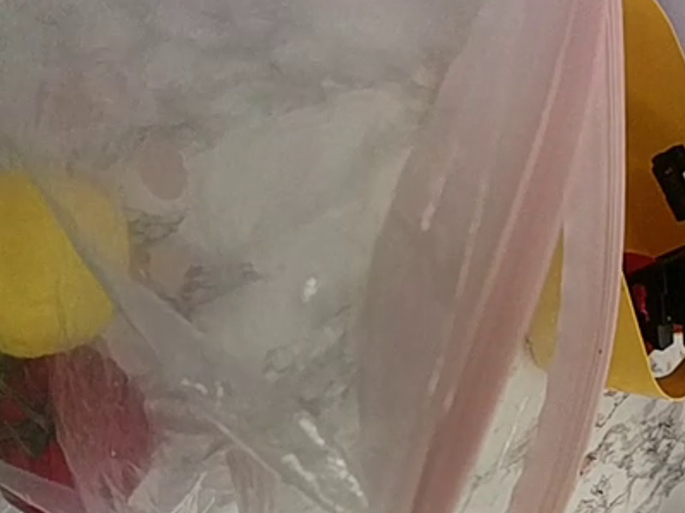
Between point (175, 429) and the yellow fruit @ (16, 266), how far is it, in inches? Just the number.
4.8
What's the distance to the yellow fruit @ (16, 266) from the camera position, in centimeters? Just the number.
21.2
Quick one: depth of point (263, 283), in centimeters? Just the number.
33.4
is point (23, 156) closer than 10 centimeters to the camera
no
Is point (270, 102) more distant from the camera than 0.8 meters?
no
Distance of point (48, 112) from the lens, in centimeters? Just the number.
29.0
